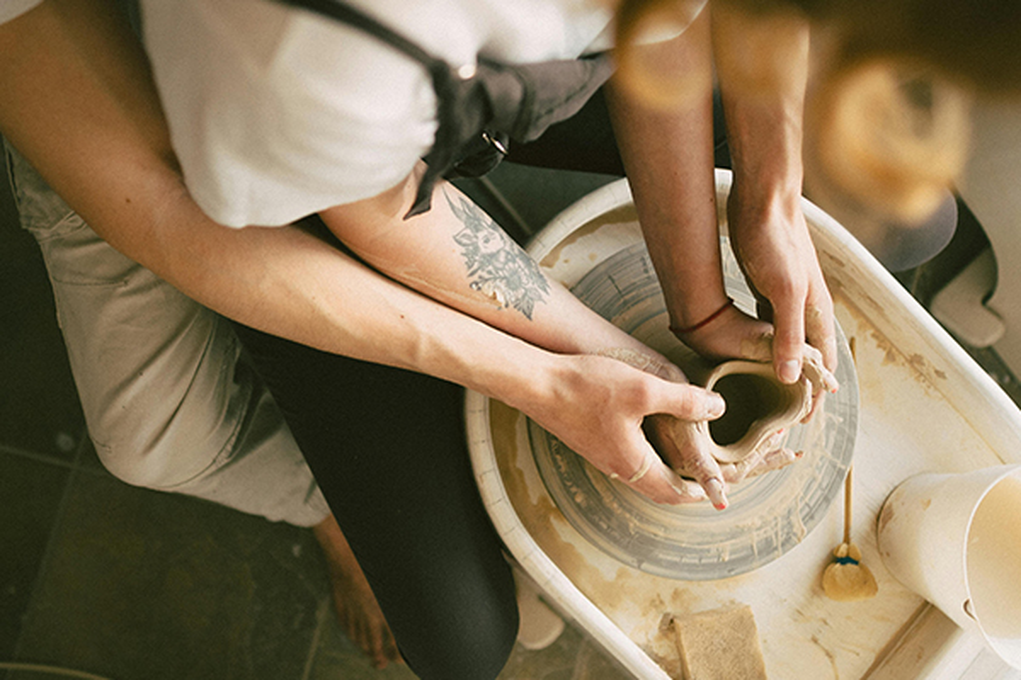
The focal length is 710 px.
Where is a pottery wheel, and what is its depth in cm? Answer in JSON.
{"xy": [698, 524], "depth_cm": 60.3}
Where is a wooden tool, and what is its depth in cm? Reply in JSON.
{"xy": [849, 556], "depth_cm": 61.6}
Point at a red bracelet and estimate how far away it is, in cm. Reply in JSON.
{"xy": [705, 320], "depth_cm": 59.0}
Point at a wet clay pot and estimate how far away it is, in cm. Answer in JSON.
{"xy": [747, 408], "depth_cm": 60.5}
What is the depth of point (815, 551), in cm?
62.1
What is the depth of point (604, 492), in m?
0.61
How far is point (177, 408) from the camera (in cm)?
64.2
